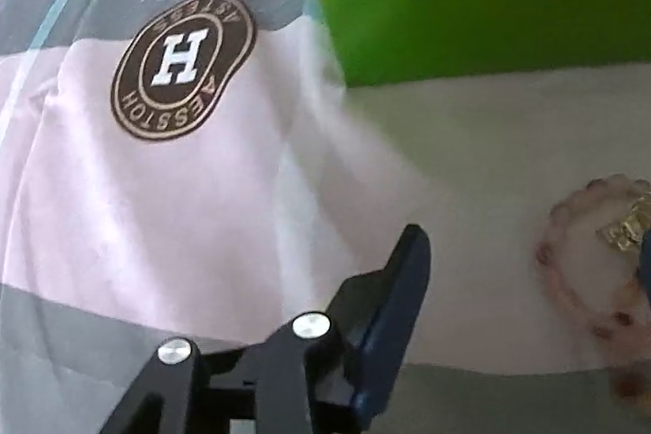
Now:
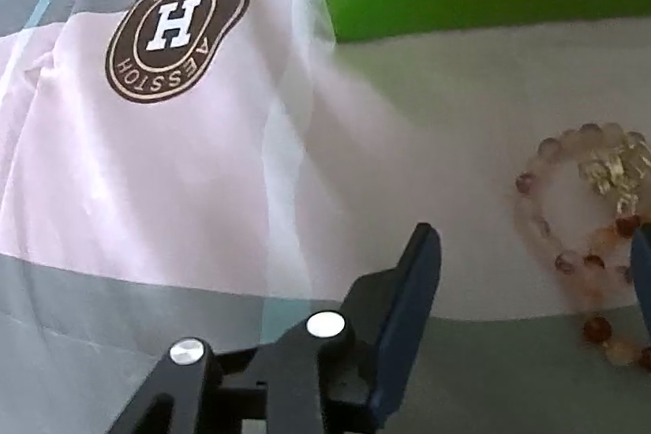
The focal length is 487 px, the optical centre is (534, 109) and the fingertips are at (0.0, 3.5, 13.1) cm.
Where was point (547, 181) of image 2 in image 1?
[566, 241]
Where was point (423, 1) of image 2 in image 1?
[434, 46]
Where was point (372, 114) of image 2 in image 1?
[385, 169]
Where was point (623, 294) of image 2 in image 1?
[650, 348]
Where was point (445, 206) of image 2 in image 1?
[461, 263]
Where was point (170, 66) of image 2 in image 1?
[177, 103]
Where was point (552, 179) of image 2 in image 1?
[571, 238]
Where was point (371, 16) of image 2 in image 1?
[381, 62]
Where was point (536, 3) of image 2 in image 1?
[551, 48]
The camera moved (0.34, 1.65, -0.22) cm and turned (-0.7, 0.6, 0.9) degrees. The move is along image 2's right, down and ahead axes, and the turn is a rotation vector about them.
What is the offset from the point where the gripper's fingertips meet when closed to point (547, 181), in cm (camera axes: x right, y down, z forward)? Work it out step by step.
In image 1: (566, 241)
Lens distortion: small
Without the rotation = (566, 241) rotated by (0.7, -0.6, -0.9) degrees = (563, 234)
Shift in y = 234 - 181 = 53 px
Pixels from centre = 234 - 109 = 125 px
Depth = (focal length * move down - pixels from centre * move ahead) / shift = (487 * 1.65 - 125 * (-0.22)) / 53 = (803.55 - (-27.5)) / 53 = 831.05 / 53 = 15.7 cm
Right of the camera = (x - centre x) * depth / focal length = (547 - 534) * 15.7 / 487 = 0.4 cm
Down from the camera = (y - centre y) * depth / focal length = (181 - 109) * 15.7 / 487 = 2.3 cm
Offset = (right, down, depth) - fingertips = (0.4, 2.3, 15.7) - (0.0, 3.5, 13.1) = (0.4, -1.2, 2.6) cm
Would the fingertips close on that exact spot? no
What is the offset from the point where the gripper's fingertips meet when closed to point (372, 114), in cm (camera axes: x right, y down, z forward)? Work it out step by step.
In image 1: (385, 169)
Lens distortion: small
Without the rotation = (385, 169) rotated by (0.7, -0.6, -0.9) degrees = (381, 166)
Shift in y = 166 - 114 = 52 px
Pixels from centre = 166 - 109 = 57 px
Depth = (focal length * move down - pixels from centre * move ahead) / shift = (487 * 1.65 - 57 * (-0.22)) / 52 = (803.55 - (-12.54)) / 52 = 816.09 / 52 = 15.7 cm
Right of the camera: about -5.4 cm
Down from the camera: about 0.2 cm
Offset = (right, down, depth) - fingertips = (-5.4, 0.2, 15.7) - (0.0, 3.5, 13.1) = (-5.4, -3.3, 2.6) cm
Would the fingertips close on that exact spot? no
